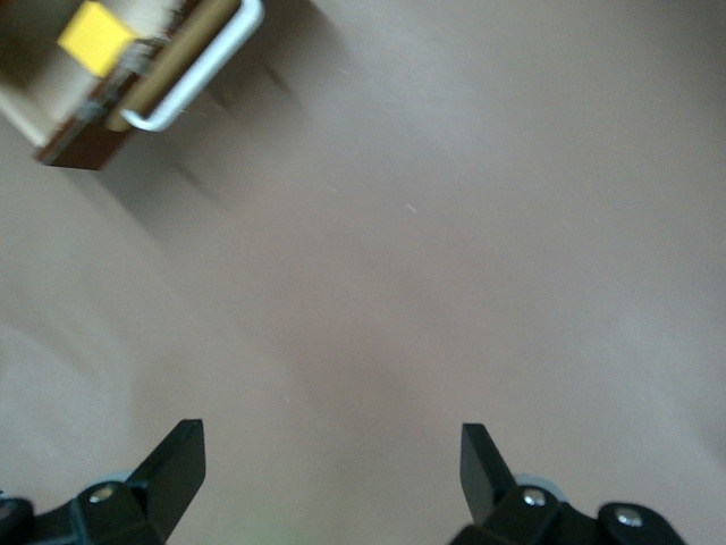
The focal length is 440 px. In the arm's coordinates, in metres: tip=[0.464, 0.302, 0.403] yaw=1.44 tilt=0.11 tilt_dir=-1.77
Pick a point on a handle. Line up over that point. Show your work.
Handle: at (194, 69)
Spot straight below the gripper: (388, 285)
Error right in the image ≈ -0.186 m
Error up in the image ≈ 0.235 m
Image right, in the arm's axes = (cos(yaw), sin(yaw)) = (cos(1.44), sin(1.44)) = (0.130, 0.991)
Image up, in the arm's axes = (-sin(yaw), cos(yaw)) = (-0.991, 0.130)
Move = error right × image right + error up × image up = -0.186 × (0.130, 0.991) + 0.235 × (-0.991, 0.130) = (-0.257, -0.154) m
Goal = tip + move = (0.464, 0.302) + (-0.257, -0.154) = (0.207, 0.148) m
Length of the move = √((-0.257)² + (-0.154)²) = 0.300 m
Lined up before moving (within 0.02 m)? 0.300 ≥ 0.02, so no
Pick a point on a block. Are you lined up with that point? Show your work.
Block: at (98, 34)
Spot straight below the gripper: (388, 285)
Error right in the image ≈ -0.255 m
Error up in the image ≈ 0.254 m
Image right, in the arm's axes = (cos(yaw), sin(yaw)) = (cos(1.44), sin(1.44)) = (0.130, 0.991)
Image up, in the arm's axes = (-sin(yaw), cos(yaw)) = (-0.991, 0.130)
Move = error right × image right + error up × image up = -0.255 × (0.130, 0.991) + 0.254 × (-0.991, 0.130) = (-0.285, -0.220) m
Goal = tip + move = (0.464, 0.302) + (-0.285, -0.220) = (0.179, 0.082) m
Length of the move = √((-0.285)² + (-0.220)²) = 0.360 m
Lined up (within 0.02 m)? 0.360 ≥ 0.02, so no
